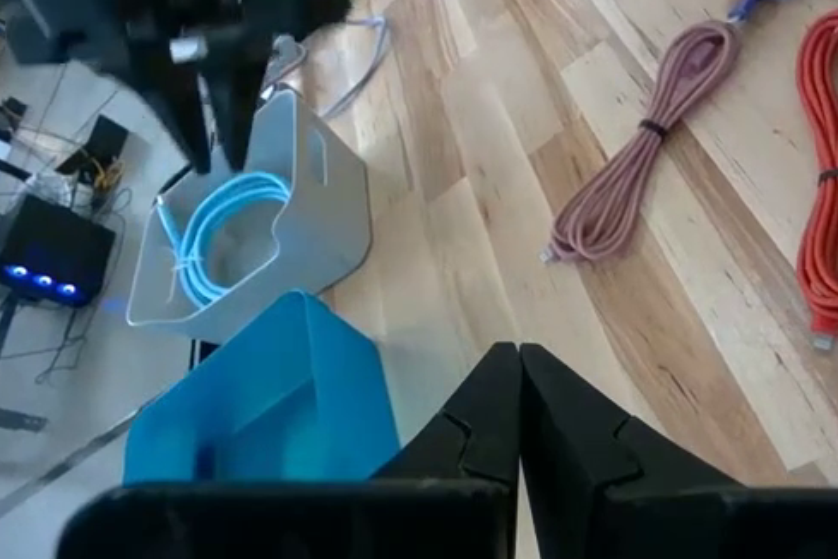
[request] Which half, top or bottom, does the white bin located at (290, 247) occupy after the frame is given a three-quarter turn anticlockwise? Answer in JSON.
[reply] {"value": "top"}
[request] After turning this image 90 degrees to the right, is the white bin located at (290, 247) in the bottom or top half? Answer in JSON.
[reply] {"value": "top"}
